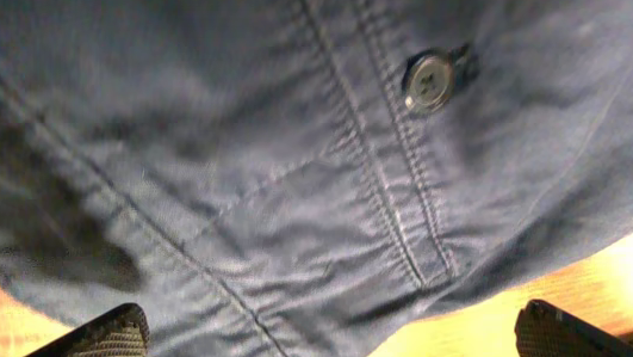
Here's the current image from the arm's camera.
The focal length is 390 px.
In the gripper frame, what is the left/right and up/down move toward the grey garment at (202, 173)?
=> left 31 mm, up 33 mm
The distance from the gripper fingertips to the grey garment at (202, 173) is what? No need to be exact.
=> 48 mm
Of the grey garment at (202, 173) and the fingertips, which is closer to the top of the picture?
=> the grey garment at (202, 173)
